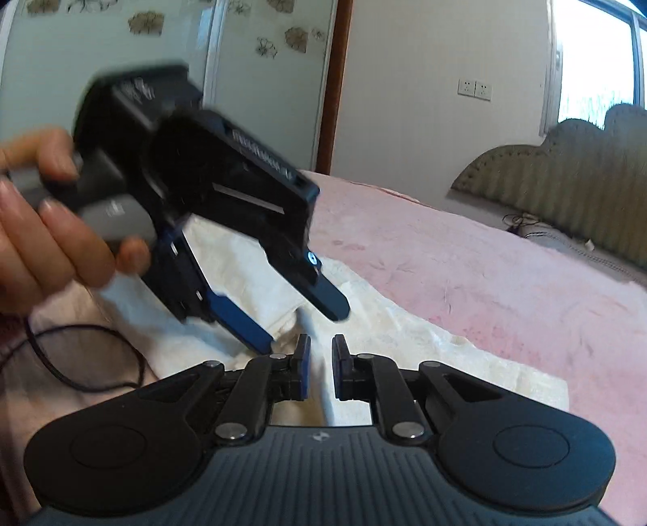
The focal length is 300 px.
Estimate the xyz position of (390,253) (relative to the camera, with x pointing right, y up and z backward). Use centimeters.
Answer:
(9.8, 3.5, -44.7)

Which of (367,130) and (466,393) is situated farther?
(367,130)

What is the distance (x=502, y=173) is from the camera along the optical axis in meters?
1.216

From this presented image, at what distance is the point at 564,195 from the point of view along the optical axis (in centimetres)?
105.6

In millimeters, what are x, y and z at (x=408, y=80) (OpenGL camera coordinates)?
(450, 1068, -1348)

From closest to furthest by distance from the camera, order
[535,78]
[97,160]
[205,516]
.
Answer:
[205,516] → [97,160] → [535,78]

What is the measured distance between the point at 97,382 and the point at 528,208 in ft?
5.192

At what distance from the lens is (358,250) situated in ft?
1.444

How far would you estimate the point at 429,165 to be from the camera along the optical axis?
1457 mm

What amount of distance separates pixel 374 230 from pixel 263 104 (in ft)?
3.646

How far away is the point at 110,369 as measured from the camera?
17.8 centimetres

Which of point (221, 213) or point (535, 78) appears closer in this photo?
point (221, 213)

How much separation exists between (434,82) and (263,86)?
34.72 inches

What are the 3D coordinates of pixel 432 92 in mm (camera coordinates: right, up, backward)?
(562, 971, -1302)

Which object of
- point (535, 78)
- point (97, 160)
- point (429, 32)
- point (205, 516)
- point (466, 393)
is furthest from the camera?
point (429, 32)

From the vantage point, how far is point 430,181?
148.2 centimetres

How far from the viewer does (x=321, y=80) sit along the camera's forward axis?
152.1cm

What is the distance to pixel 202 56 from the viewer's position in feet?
2.834

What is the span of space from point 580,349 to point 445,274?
0.734 feet

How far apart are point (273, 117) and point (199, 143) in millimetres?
1446

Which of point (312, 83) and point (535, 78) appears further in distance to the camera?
point (312, 83)

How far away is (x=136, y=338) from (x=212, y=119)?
0.173 metres

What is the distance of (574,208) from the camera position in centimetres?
104.0
